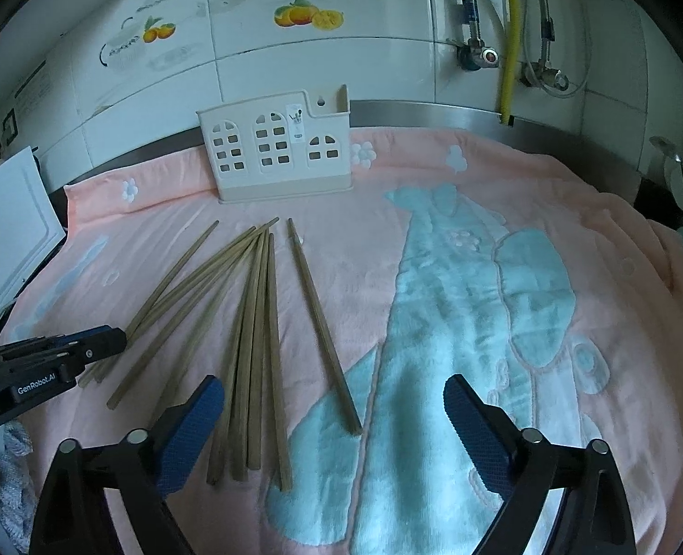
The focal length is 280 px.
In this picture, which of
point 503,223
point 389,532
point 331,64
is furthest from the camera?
point 331,64

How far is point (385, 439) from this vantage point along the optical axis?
128mm

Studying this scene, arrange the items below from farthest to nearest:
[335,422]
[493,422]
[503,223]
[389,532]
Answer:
[503,223]
[335,422]
[389,532]
[493,422]

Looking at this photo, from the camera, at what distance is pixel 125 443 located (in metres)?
0.050

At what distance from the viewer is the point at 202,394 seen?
8.4 cm

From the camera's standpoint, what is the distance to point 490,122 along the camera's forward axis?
35.7 centimetres

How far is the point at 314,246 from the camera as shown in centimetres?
26.7

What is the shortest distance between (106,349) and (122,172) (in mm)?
412

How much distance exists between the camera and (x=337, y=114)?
0.989ft

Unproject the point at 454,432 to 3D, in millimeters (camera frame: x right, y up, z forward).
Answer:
(60, -80, 124)

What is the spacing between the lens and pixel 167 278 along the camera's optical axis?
245 mm

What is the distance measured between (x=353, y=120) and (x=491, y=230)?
0.248 metres

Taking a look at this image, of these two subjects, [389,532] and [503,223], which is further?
[503,223]

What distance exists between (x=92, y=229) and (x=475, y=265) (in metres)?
0.639

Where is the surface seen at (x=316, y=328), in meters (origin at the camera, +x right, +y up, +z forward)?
(-0.017, -0.035, 0.189)

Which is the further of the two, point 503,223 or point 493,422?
point 503,223

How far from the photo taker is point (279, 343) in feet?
0.590

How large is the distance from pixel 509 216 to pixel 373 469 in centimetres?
32.1

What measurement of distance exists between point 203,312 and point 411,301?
6.39 inches

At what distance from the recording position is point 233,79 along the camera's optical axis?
0.336 m

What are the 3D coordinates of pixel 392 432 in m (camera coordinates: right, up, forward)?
(0.027, -0.081, 0.131)

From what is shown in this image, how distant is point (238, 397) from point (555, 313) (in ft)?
0.788

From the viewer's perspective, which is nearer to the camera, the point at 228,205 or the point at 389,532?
the point at 389,532
